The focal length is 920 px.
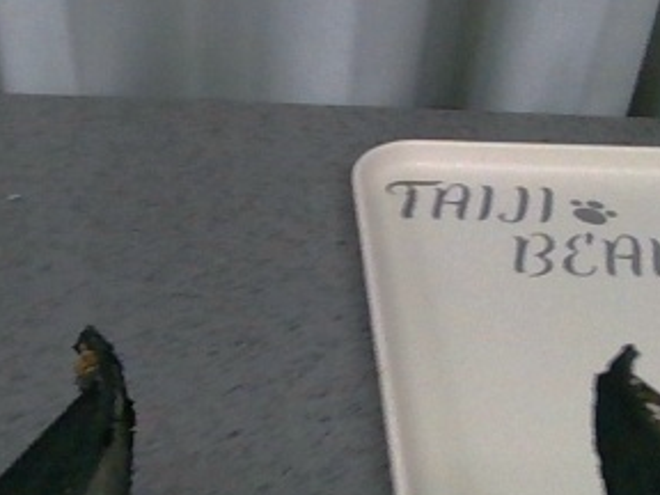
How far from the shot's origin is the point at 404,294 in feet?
1.25

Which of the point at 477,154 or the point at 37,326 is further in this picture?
the point at 477,154

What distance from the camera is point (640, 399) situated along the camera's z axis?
0.09 metres

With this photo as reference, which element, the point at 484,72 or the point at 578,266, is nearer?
the point at 578,266

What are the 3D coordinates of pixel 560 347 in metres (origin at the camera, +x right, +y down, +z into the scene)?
(0.090, 0.039, 0.366)

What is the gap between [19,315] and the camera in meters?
0.36

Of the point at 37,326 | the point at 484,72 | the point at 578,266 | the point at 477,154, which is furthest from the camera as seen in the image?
the point at 484,72

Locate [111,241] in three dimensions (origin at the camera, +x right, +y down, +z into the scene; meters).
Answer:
(-0.097, -0.003, 0.401)

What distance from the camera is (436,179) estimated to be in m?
0.46

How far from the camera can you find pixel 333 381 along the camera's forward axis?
0.34 metres

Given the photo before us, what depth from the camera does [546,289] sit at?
39.5 cm

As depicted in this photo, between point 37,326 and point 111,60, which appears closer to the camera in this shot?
point 37,326

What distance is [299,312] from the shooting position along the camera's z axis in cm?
36.8

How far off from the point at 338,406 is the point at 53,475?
0.25 meters

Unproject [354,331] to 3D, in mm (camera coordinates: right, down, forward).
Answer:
(9, 32, 362)

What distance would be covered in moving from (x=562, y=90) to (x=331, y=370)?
243mm

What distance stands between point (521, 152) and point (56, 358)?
0.25m

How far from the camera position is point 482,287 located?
392 mm

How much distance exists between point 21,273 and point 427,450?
0.604 feet

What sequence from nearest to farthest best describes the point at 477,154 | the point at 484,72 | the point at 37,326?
the point at 37,326 < the point at 477,154 < the point at 484,72

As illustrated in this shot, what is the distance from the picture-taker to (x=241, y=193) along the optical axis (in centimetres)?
43.9

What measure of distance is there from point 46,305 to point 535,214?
0.747 ft

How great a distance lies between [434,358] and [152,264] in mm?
125
